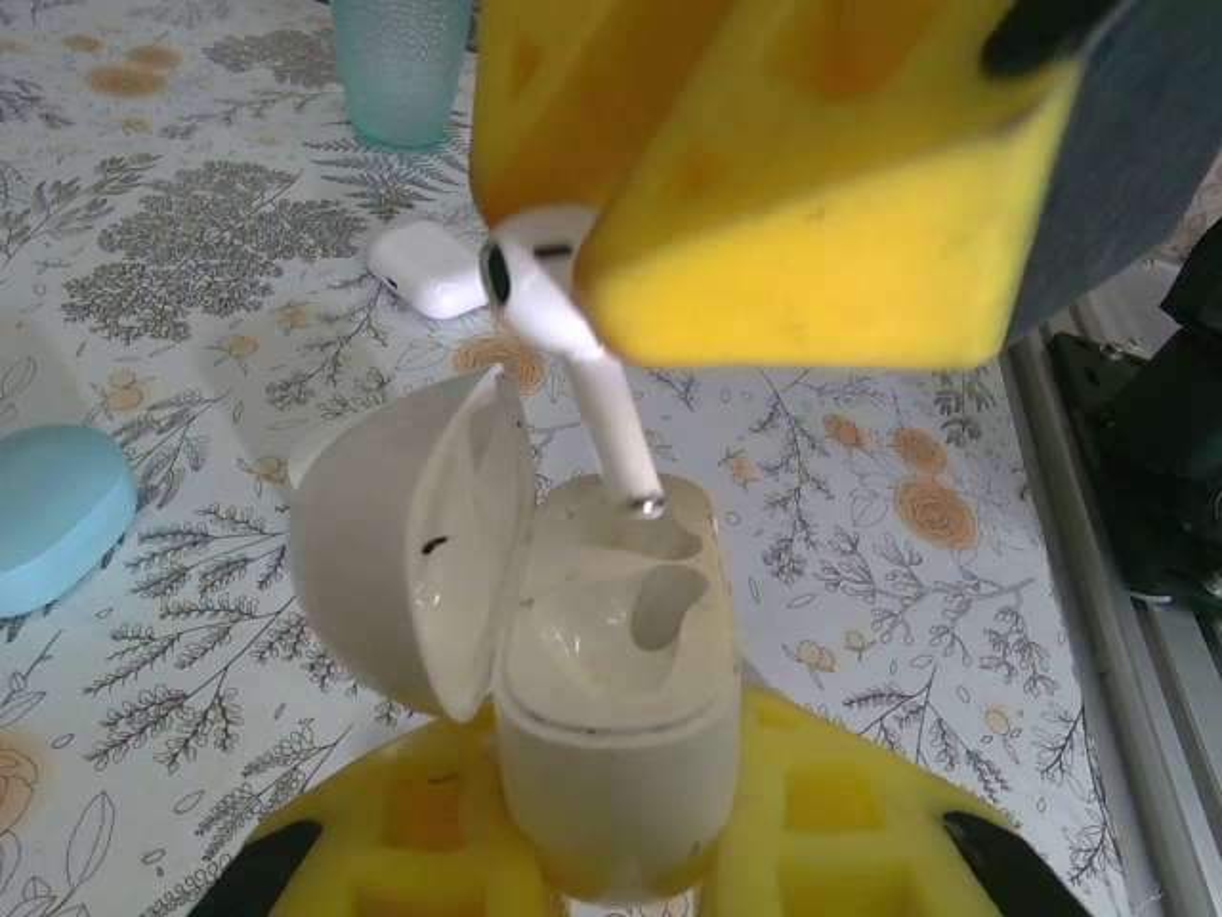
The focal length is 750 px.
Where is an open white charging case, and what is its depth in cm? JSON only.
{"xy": [615, 698], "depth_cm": 5.7}
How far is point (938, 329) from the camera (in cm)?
6.3
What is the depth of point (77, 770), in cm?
18.5
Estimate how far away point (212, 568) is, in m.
0.231
